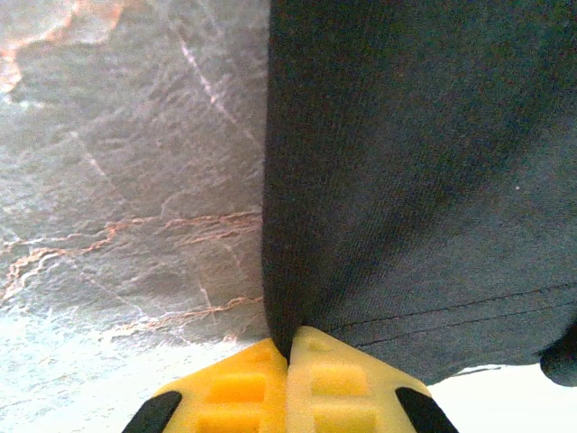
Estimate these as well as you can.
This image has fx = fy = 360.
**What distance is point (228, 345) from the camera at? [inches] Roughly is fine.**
4 in

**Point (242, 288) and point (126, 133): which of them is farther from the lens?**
Point (242, 288)

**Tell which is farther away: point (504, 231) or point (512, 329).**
Point (512, 329)

